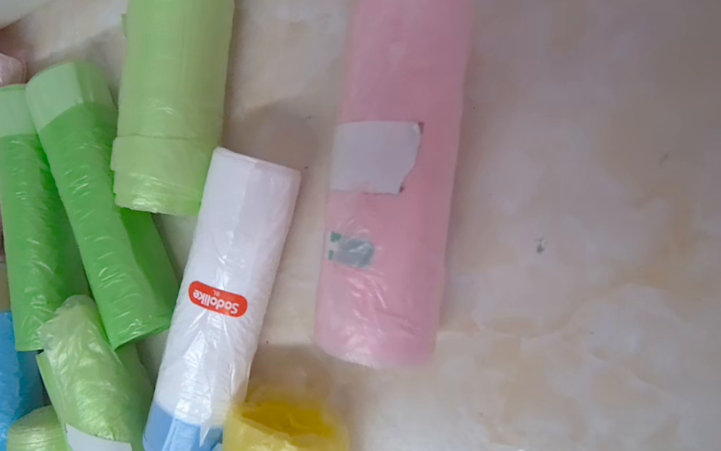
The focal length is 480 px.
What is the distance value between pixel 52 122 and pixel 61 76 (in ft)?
0.079

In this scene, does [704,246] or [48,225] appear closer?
[704,246]

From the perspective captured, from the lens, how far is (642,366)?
211mm

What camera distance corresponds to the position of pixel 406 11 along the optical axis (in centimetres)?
17.7

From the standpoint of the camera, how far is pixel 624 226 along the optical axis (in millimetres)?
213

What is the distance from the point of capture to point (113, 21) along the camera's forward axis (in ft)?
0.885

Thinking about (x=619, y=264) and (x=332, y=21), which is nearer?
(x=619, y=264)

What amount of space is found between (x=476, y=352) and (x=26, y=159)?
25.4 cm

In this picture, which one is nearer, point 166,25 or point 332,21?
point 166,25

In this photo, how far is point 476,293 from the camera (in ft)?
0.735

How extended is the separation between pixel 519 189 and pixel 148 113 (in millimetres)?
164

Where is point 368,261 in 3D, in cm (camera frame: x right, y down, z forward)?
(0.1, 1.2, 18.3)

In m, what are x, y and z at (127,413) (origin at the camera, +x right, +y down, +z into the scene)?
(-0.119, 0.091, 0.225)

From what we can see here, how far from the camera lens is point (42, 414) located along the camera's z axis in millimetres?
243

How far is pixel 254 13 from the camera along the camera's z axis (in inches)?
9.76

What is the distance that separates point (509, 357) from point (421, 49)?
0.404 ft

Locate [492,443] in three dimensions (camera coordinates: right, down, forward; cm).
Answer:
(5.3, 8.6, 22.2)

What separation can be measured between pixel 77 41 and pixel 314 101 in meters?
0.169

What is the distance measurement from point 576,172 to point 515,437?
103 mm

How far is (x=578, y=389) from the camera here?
0.216 m

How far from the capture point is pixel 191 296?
20.9 cm
